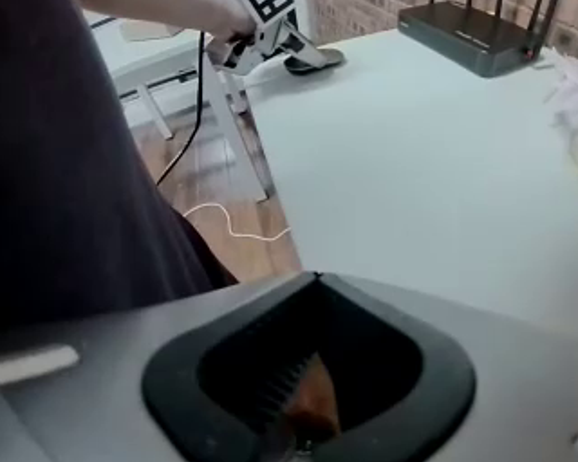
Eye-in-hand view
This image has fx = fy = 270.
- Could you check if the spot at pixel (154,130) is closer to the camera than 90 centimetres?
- No
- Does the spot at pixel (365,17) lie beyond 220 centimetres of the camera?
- No
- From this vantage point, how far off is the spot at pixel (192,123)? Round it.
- 167 centimetres
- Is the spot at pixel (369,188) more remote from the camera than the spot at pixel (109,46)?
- No
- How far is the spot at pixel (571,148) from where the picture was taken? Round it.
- 22 centimetres
